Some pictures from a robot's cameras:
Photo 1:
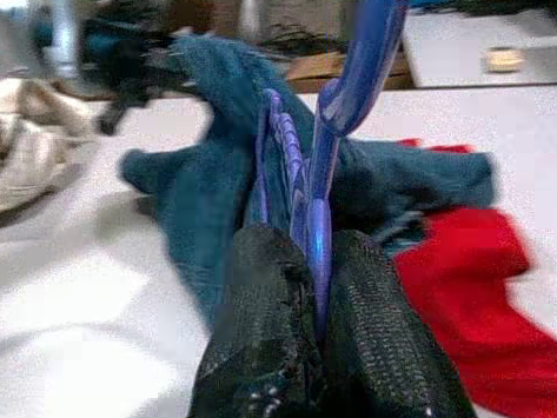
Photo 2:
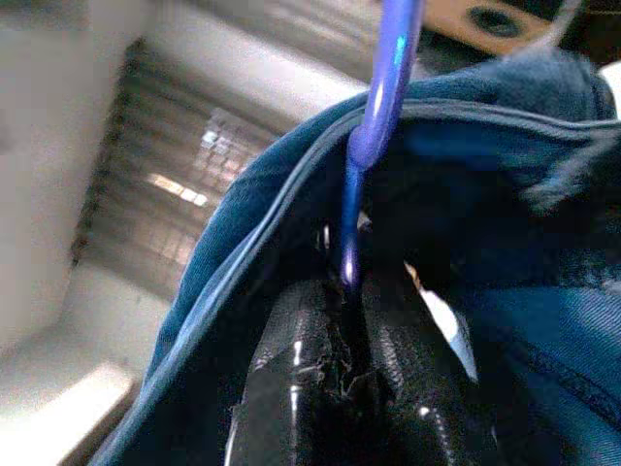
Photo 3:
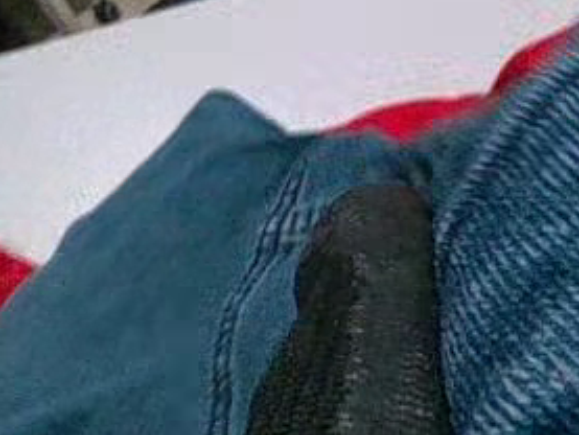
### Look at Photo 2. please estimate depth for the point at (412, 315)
6.8 cm

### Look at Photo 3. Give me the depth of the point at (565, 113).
6.6 cm

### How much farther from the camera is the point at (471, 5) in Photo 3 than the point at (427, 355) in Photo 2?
38.0 cm

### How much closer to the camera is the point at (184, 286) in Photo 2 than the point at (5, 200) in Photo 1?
43.4 cm

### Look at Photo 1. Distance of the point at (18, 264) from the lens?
45.7 cm

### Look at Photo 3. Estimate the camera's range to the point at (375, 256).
6.8 cm

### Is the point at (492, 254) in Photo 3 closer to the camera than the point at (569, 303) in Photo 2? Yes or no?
yes

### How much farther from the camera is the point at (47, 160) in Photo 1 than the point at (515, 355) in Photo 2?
45.6 cm

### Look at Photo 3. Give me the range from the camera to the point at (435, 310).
6.6 cm

